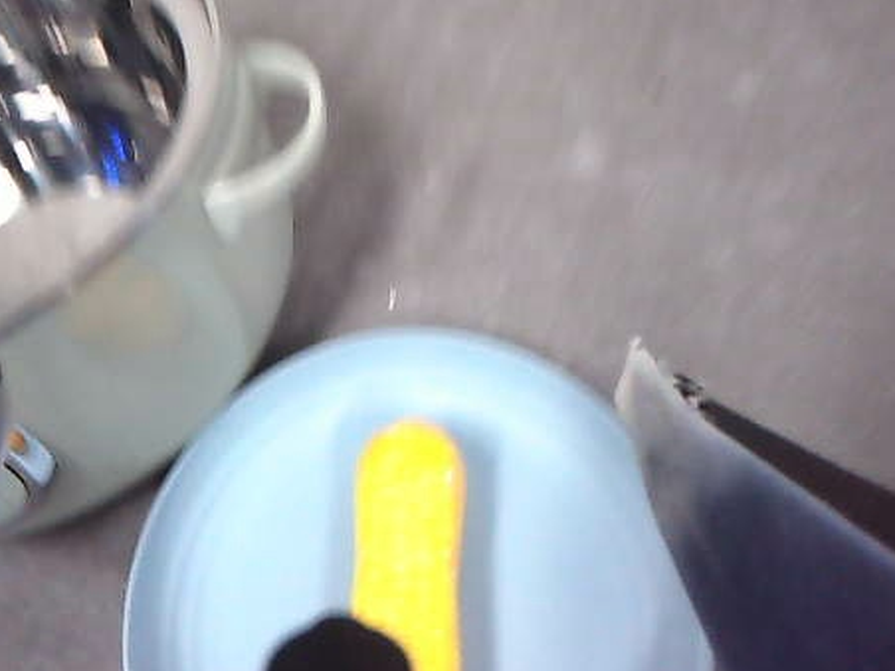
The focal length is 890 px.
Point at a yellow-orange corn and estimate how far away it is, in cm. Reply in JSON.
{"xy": [412, 479], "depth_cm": 31.5}
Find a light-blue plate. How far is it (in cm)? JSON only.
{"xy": [575, 604], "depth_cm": 31.6}
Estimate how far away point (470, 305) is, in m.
0.40
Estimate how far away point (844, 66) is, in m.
0.45
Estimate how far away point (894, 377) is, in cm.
34.8
